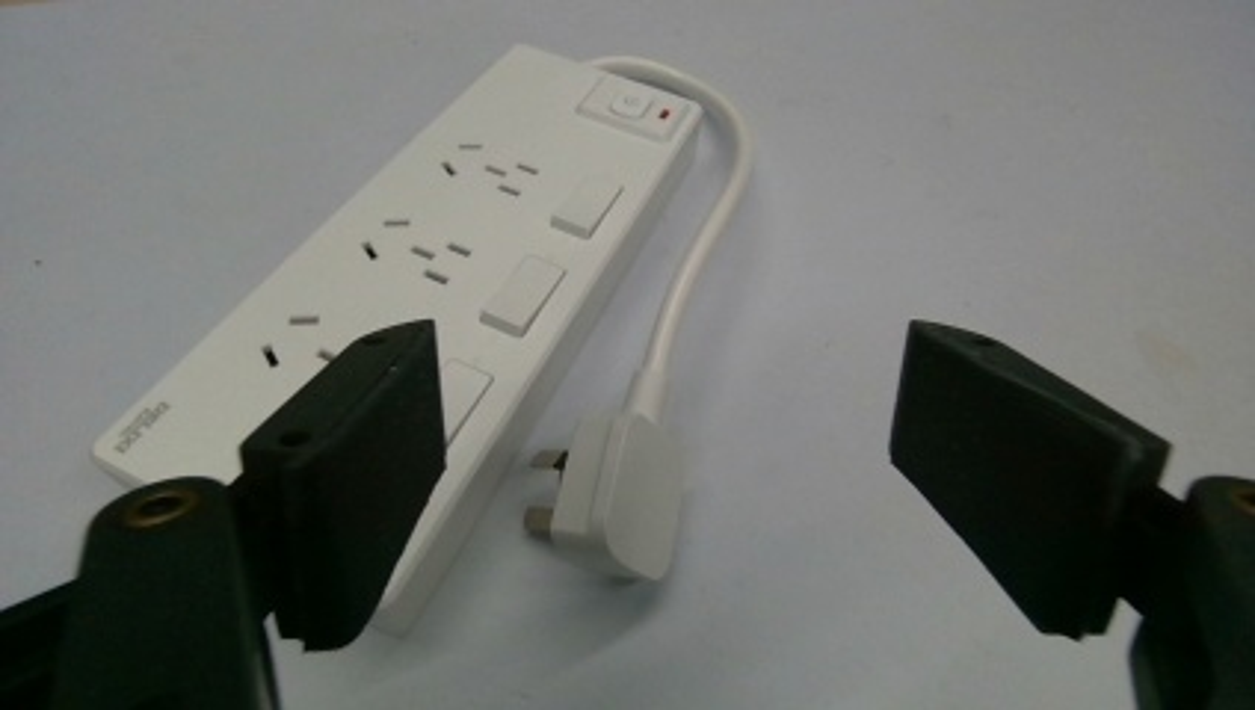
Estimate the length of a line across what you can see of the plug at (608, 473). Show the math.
Real span ≈ 3.8 cm
Edge pixels: (593, 569), (619, 412)
Span in pixels = sqrt((619 - 593)^2 + (569 - 412)^2) = 159 px
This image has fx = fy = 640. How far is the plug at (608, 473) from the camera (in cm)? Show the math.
Depth = focal length * real span / span in pixels = 640 * 3.8 / 159 = 15.3 cm
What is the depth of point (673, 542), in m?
0.163
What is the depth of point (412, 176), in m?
0.216
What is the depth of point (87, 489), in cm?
17.1
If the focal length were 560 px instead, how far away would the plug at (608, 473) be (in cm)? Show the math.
Depth = focal length * real span / span in pixels = 560 * 3.8 / 159 = 13.4 cm
